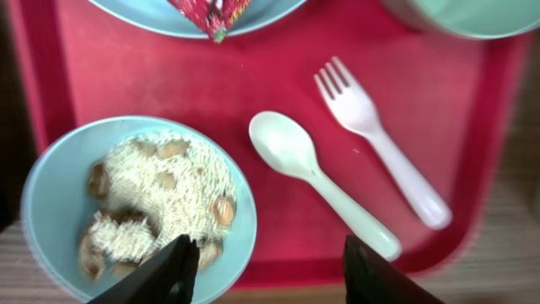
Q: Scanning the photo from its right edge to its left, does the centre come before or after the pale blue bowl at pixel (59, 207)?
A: before
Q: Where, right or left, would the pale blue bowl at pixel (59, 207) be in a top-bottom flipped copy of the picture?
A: left
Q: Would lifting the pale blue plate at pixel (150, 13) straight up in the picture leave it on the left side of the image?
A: yes
